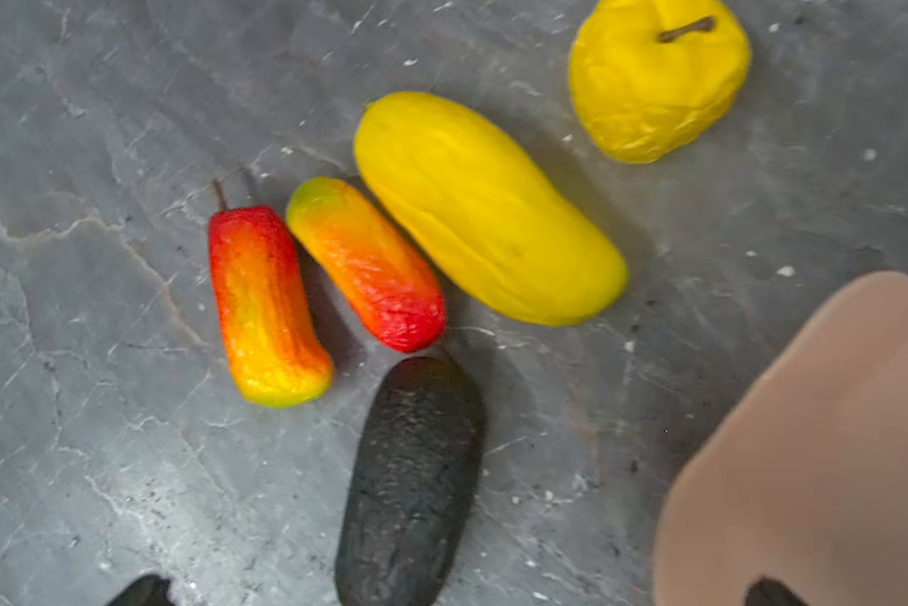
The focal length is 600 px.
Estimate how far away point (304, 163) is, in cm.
28.0
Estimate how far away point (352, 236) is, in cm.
24.1
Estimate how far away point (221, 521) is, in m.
0.249
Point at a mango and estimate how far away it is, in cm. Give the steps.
Location: (454, 178)
Edges: (378, 101), (586, 318)
Size in pixels = √((586 - 378)² + (318 - 101)²) = 301 px
Real size ≈ 11.6 cm
Distance from the camera = focal length · real size / size in pixels = 600 · 11.6 / 301 = 23.1 cm
